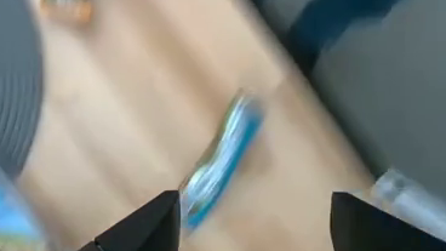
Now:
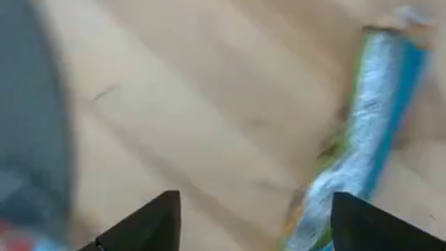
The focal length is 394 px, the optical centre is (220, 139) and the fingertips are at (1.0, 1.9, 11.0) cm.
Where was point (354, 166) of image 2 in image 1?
[215, 172]
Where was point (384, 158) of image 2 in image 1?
[232, 168]
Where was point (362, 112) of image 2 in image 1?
[226, 140]
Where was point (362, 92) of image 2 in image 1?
[227, 130]
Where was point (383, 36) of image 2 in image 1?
[241, 104]
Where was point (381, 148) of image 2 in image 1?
[231, 162]
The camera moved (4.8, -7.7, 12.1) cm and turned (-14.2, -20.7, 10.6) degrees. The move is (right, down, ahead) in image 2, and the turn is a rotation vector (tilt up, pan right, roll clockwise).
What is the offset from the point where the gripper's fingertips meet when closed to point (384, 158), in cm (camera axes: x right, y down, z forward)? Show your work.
Match in image 1: (232, 168)
Lens distortion: small
With the camera's turn undone = (232, 168) rotated by (14.2, 20.7, -10.6) degrees = (380, 50)
Disparity in y = 50 − 158 = -108 px
Pixels from centre = 50 − 139 = -89 px
Depth = (focal length × move down − pixels from centre × move ahead) / disparity = (394 × (-7.7) − (-89) × 12.1) / (-108) = (-3033.8 − (-1076.9)) / (-108) = -1956.9 / (-108) = 18.1 cm
Right of the camera = (x − centre x) × depth / focal length = (384 − 220) × 18.1 / 394 = 7.5 cm
Down from the camera = (y − centre y) × depth / focal length = (158 − 139) × 18.1 / 394 = 0.9 cm
From the fingertips = (right, down, depth) − fingertips = (7.5, 0.9, 18.1) − (1.0, 1.9, 11.0) = (6.5, -1.0, 7.1) cm
Would the fingertips close on that exact spot? no
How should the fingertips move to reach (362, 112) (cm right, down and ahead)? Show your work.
Match in image 1: (226, 140)
Lens distortion: small
With the camera's turn undone = (226, 140) rotated by (14.2, 20.7, -10.6) degrees = (369, 20)
Disparity in y = 20 − 112 = -92 px
Pixels from centre = 20 − 139 = -119 px
Depth = (focal length × move down − pixels from centre × move ahead) / disparity = (394 × (-7.7) − (-119) × 12.1) / (-92) = (-3033.8 − (-1439.9)) / (-92) = -1593.9 / (-92) = 17.3 cm
Right of the camera = (x − centre x) × depth / focal length = (362 − 220) × 17.3 / 394 = 6.2 cm
Down from the camera = (y − centre y) × depth / focal length = (112 − 139) × 17.3 / 394 = -1.2 cm
From the fingertips = (right, down, depth) − fingertips = (6.2, -1.2, 17.3) − (1.0, 1.9, 11.0) = (5.2, -3.1, 6.3) cm
Would the fingertips close on that exact spot? no
